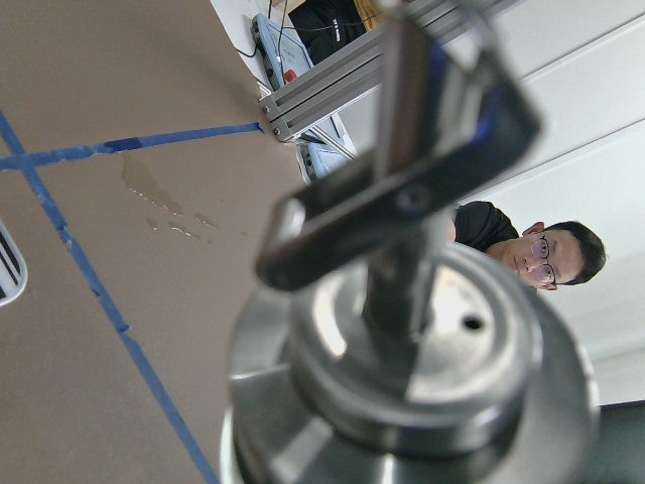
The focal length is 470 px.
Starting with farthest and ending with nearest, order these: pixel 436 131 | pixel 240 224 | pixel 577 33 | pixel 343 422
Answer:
1. pixel 577 33
2. pixel 240 224
3. pixel 343 422
4. pixel 436 131

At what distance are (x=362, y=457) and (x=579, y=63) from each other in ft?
8.208

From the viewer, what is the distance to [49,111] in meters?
0.338

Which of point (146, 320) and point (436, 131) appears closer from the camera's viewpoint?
point (436, 131)

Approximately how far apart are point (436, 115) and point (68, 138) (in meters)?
0.331

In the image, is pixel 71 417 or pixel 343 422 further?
pixel 71 417

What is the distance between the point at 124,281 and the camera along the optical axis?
0.336 m

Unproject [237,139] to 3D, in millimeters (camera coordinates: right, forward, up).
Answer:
(-104, 559, 121)

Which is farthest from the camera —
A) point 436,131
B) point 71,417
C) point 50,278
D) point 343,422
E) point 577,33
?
point 577,33

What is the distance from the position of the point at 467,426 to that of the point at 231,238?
385 mm

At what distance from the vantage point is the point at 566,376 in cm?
12.3

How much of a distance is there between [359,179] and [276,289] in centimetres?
3.5

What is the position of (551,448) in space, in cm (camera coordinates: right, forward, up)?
(5.5, 11.2, -5.0)

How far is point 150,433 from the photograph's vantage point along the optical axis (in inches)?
12.03

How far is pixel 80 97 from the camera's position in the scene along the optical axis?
0.369 metres

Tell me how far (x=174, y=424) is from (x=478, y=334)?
268 mm

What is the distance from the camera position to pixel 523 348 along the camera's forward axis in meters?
0.121

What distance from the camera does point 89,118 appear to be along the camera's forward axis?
1.208 ft

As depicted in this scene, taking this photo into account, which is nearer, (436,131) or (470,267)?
(436,131)

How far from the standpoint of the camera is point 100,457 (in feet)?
0.889

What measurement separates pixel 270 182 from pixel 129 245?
26.2cm

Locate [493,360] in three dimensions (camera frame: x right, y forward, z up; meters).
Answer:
(0.043, 0.118, -0.030)

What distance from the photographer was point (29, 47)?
34.4cm
